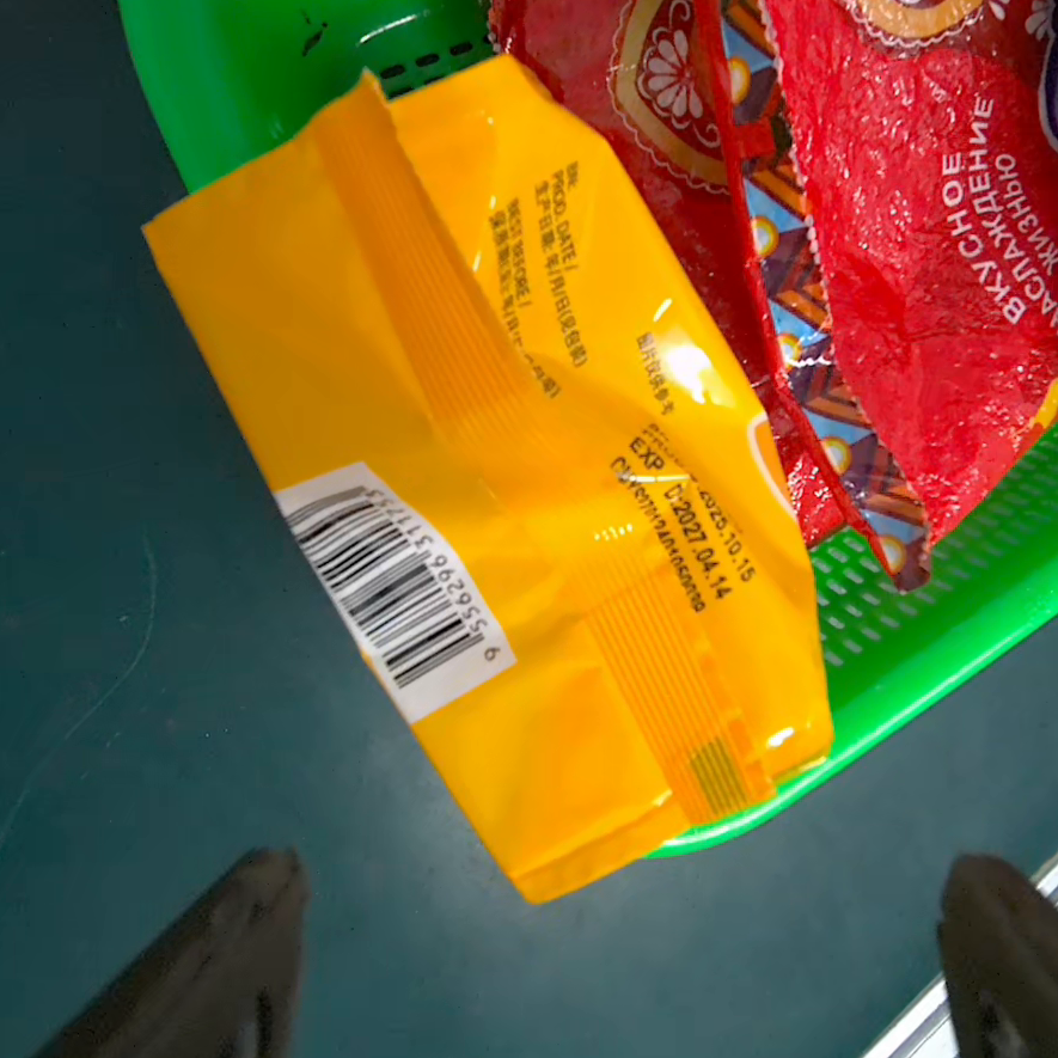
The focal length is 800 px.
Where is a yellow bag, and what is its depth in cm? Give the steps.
Pixel: (489, 399)
Edge pixels: (319, 113), (727, 815)
Span in the image = √((727 - 319)² + (815 - 113)²) = 812 px
Actual span ≈ 12.2 cm
Depth = focal length · actual span / span in the image = 800 · 12.2 / 812 = 12.0 cm
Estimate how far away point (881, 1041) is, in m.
0.364
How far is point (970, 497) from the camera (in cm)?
22.1
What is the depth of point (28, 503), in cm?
22.9
